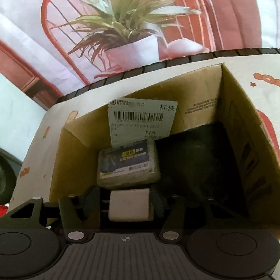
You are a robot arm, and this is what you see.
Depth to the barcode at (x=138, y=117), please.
18.4 cm from the camera.

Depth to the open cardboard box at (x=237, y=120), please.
13.5 cm from the camera.

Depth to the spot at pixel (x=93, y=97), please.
41.5 cm from the camera.

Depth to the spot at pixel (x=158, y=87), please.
15.5 cm from the camera.

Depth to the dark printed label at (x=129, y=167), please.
19.0 cm from the camera.

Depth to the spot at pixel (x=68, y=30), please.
31.5 cm from the camera.

